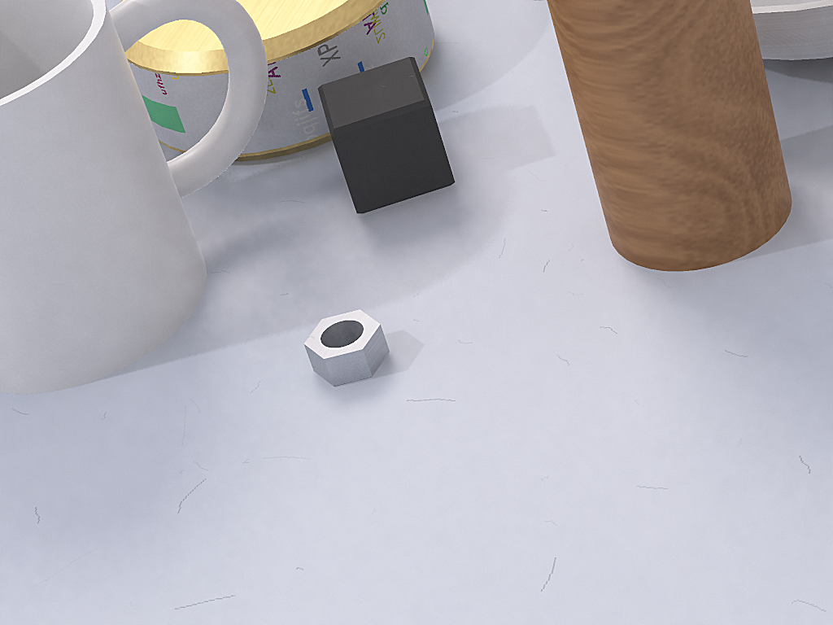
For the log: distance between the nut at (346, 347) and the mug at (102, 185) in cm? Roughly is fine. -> 7
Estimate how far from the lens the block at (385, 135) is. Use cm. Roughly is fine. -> 62
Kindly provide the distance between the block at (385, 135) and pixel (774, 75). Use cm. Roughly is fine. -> 10
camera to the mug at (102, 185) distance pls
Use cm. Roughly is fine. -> 58
